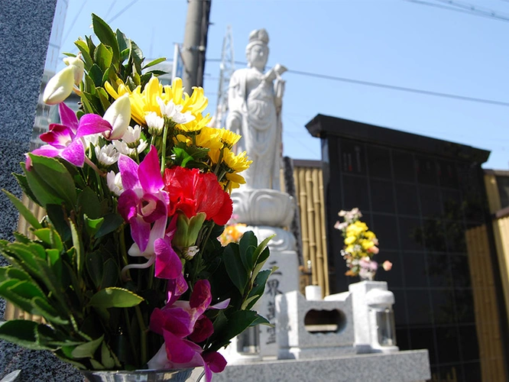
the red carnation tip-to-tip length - 6 centimetres
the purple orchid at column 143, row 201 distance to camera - 54 centimetres
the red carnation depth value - 55 centimetres
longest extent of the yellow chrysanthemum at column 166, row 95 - 9 centimetres
